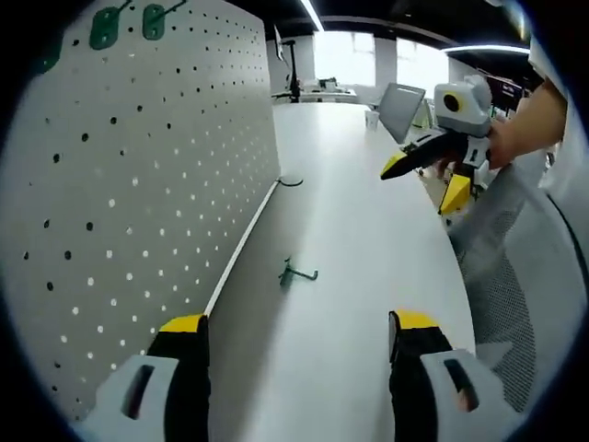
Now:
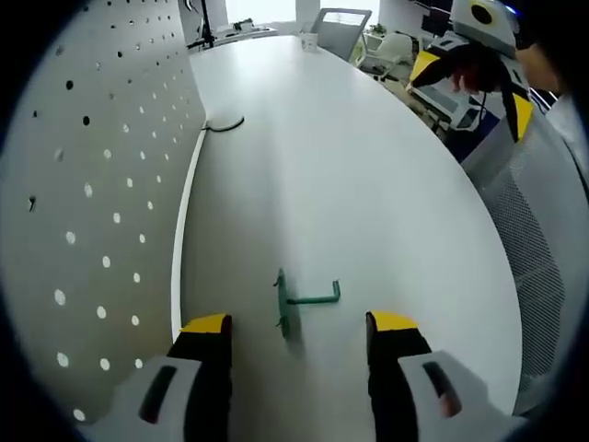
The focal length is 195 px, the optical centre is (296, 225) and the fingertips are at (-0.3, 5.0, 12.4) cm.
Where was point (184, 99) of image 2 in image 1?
[262, 145]
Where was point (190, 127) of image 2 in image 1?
[265, 172]
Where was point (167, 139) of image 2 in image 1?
[242, 172]
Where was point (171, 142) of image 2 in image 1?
[247, 177]
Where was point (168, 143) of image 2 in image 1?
[244, 176]
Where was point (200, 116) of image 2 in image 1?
[274, 167]
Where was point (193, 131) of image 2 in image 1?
[267, 178]
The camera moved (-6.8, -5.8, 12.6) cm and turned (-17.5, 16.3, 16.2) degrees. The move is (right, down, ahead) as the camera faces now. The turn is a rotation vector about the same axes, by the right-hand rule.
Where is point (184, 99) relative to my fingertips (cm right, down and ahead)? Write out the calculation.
Same point in image 1: (262, 145)
Lens distortion: too large to triangulate
Depth by eye ~ 15.7 cm
Right of the camera ~ -12.5 cm
Down from the camera ~ -13.9 cm
Offset = (right, down, depth) - fingertips = (-12.5, -13.9, 15.7) - (-0.3, 5.0, 12.4) = (-12.2, -18.9, 3.3) cm
Between the fingers? no
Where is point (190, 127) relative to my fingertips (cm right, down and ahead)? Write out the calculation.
Same point in image 1: (265, 172)
Lens distortion: too large to triangulate
Depth by eye ~ 18.2 cm
Right of the camera ~ -12.3 cm
Down from the camera ~ -11.3 cm
Offset = (right, down, depth) - fingertips = (-12.3, -11.3, 18.2) - (-0.3, 5.0, 12.4) = (-12.0, -16.3, 5.8) cm
Between the fingers? no
